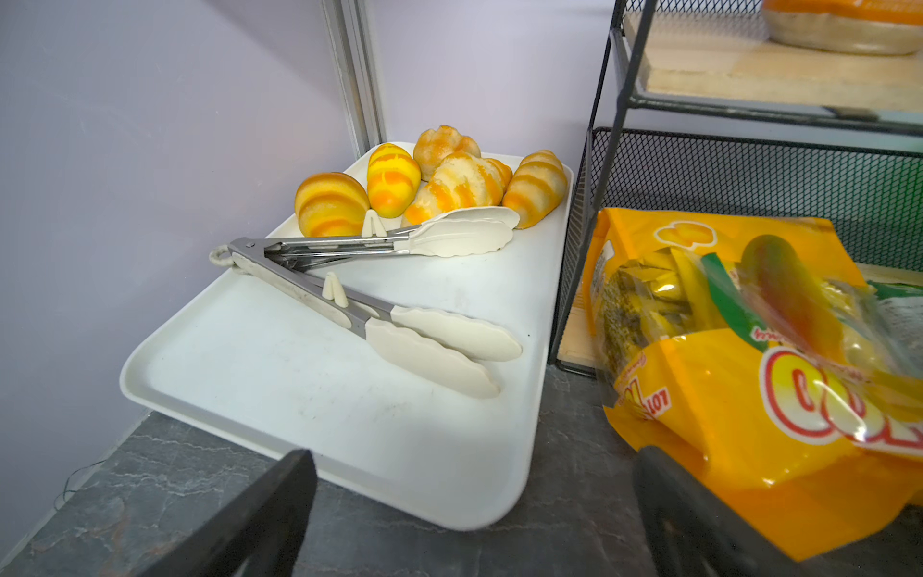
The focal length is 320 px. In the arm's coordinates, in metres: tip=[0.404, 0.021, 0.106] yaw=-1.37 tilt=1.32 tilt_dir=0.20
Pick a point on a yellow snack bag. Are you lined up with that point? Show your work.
Yellow snack bag: at (724, 399)
Spot straight below the gripper: (463, 552)
Offset right in the picture ≈ 0.097 m
Offset up in the picture ≈ 0.025 m
Picture right, in the arm's axes = (cos(yaw), sin(yaw)) = (cos(-1.37), sin(-1.37)) = (0.199, -0.980)
Picture up, in the arm's axes = (-sin(yaw), cos(yaw)) = (0.980, 0.199)
Move = offset right × picture right + offset up × picture up = 0.097 × (0.199, -0.980) + 0.025 × (0.980, 0.199) = (0.044, -0.090) m
New position = tip + move = (0.404, 0.021) + (0.044, -0.090) = (0.448, -0.069) m
Length of the move = √(0.044² + (-0.090)²) = 0.100 m
Lined up (within 0.02 m)? 0.100 ≥ 0.02, so no
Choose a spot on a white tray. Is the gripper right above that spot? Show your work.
White tray: at (299, 374)
Spot straight below the gripper: (463, 552)
Offset right in the picture ≈ -0.109 m
Offset up in the picture ≈ 0.090 m
Picture right, in the arm's axes = (cos(yaw), sin(yaw)) = (cos(-1.37), sin(-1.37)) = (0.199, -0.980)
Picture up, in the arm's axes = (-sin(yaw), cos(yaw)) = (0.980, 0.199)
Move = offset right × picture right + offset up × picture up = -0.109 × (0.199, -0.980) + 0.090 × (0.980, 0.199) = (0.067, 0.125) m
New position = tip + move = (0.404, 0.021) + (0.067, 0.125) = (0.471, 0.146) m
Length of the move = √(0.067² + 0.125²) = 0.142 m
Lined up (within 0.02 m)? 0.142 ≥ 0.02, so no
